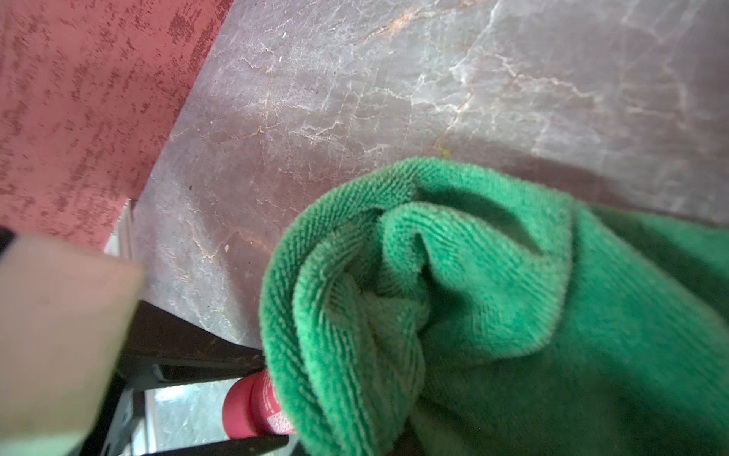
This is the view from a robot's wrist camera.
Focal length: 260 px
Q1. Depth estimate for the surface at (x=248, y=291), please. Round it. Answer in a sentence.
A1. In camera coordinates, the surface at (x=248, y=291) has a depth of 20 cm.

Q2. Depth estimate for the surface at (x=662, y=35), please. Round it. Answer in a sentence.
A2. In camera coordinates, the surface at (x=662, y=35) has a depth of 9 cm.

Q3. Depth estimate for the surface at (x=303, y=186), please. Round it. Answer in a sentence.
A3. In camera coordinates, the surface at (x=303, y=186) has a depth of 19 cm.

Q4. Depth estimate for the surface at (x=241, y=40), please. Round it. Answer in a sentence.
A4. In camera coordinates, the surface at (x=241, y=40) has a depth of 34 cm.

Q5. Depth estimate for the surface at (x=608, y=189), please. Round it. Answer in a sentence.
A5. In camera coordinates, the surface at (x=608, y=189) has a depth of 9 cm.

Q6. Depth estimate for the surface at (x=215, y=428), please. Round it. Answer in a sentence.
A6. In camera coordinates, the surface at (x=215, y=428) has a depth of 18 cm.

